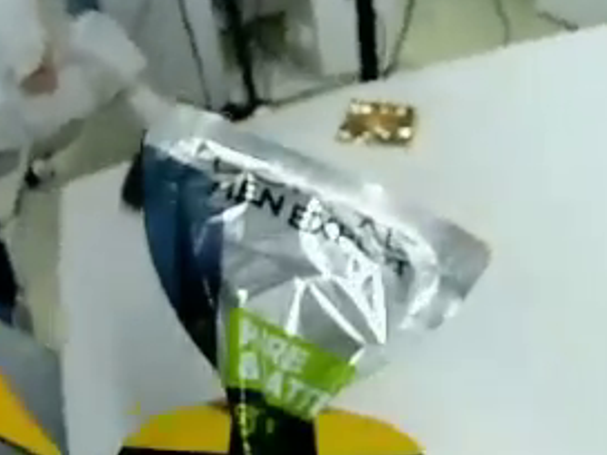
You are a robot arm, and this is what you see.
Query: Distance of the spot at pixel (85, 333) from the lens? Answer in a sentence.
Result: I'd say 0.260 metres.
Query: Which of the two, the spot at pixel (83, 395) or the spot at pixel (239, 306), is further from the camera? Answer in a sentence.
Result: I'd go with the spot at pixel (83, 395).
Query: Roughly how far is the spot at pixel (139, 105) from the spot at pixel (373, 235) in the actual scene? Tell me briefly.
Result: Roughly 1.335 metres in a straight line.
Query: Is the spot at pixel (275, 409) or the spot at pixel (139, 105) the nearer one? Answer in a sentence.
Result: The spot at pixel (275, 409) is in front.
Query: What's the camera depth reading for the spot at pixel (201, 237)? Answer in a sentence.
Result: It's 0.117 metres away.
